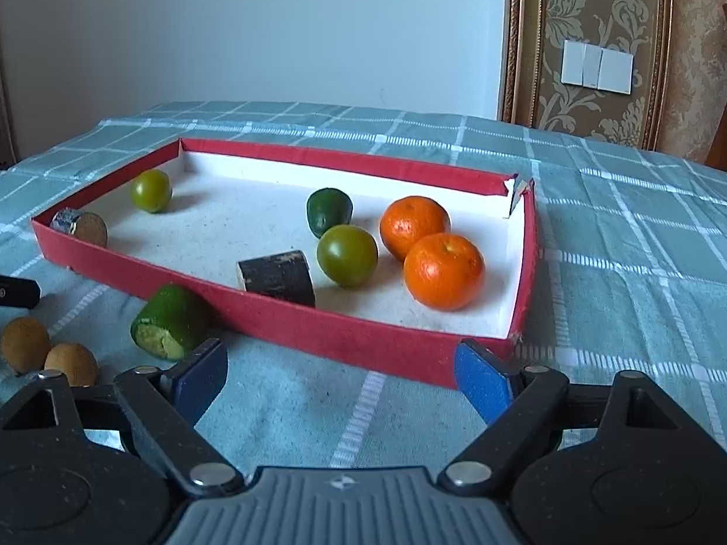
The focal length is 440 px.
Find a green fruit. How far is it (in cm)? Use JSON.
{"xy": [347, 251], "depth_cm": 24.2}
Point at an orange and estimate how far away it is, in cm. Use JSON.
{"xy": [444, 269], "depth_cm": 22.1}
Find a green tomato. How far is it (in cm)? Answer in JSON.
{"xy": [153, 185], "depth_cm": 32.2}
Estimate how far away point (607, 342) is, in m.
0.205
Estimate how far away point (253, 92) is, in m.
0.902
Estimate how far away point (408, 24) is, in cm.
80.9
